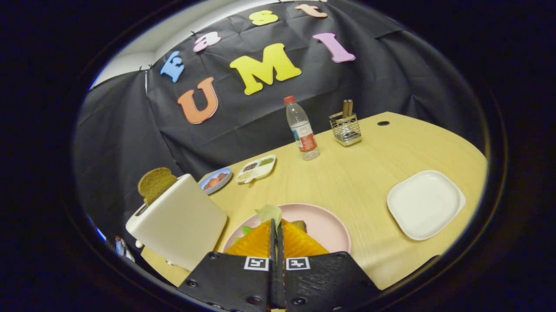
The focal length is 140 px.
<question>Which one is less deep in the scene, the pink plate at <326, 223> or the wooden table at <360, 173>?
[1] the wooden table
[2] the pink plate</question>
<answer>[2]</answer>
<question>At what distance from the camera does the spot at <225, 234> appear?
[1] 37.1 centimeters
[2] 25.8 centimeters</question>
<answer>[2]</answer>
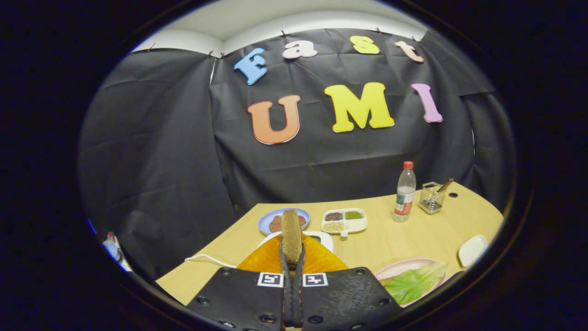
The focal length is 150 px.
<question>At what distance from the camera does the spot at <352, 134> appear?
[1] 135.9 centimeters
[2] 74.5 centimeters</question>
<answer>[2]</answer>
